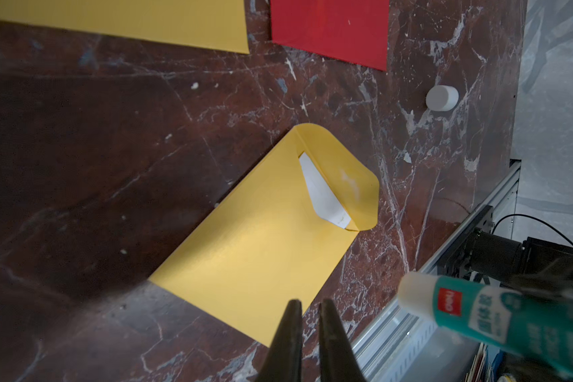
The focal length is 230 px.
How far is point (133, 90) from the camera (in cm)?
9.7
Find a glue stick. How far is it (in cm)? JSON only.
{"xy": [505, 316], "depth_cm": 8.8}
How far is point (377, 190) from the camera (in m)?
0.21
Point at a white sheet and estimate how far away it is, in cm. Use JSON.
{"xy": [321, 188], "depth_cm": 16.6}
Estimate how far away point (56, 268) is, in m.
0.09
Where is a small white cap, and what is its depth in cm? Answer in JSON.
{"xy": [441, 98], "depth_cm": 22.8}
